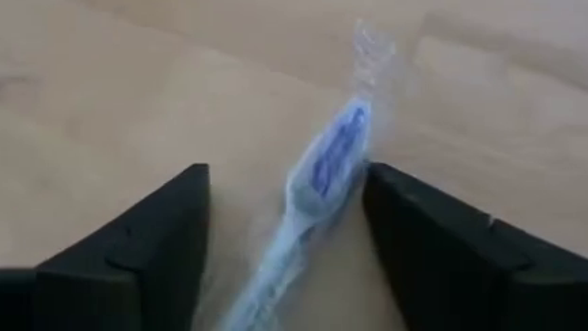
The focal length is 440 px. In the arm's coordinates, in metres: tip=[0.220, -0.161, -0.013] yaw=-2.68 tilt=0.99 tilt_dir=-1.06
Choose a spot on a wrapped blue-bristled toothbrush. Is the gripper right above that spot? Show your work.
Wrapped blue-bristled toothbrush: at (332, 164)
Where the gripper would land: (287, 181)
Gap right in the picture ~ 0.012 m
Gap up in the picture ~ 0.004 m
Picture right, in the arm's axes = (cos(yaw), sin(yaw)) = (cos(-2.68), sin(-2.68)) = (-0.895, -0.445)
Picture up, in the arm's axes = (-sin(yaw), cos(yaw)) = (0.445, -0.895)
Move = gap right * picture right + gap up * picture up = 0.012 * (-0.895, -0.445) + 0.004 * (0.445, -0.895) = (-0.009, -0.009) m
Target = tip + move = (0.220, -0.161) + (-0.009, -0.009) = (0.211, -0.170) m
Length of the move = sqrt((-0.009)**2 + (-0.009)**2) = 0.013 m
Lined up (within 0.02 m)? 0.013 < 0.02, so yes
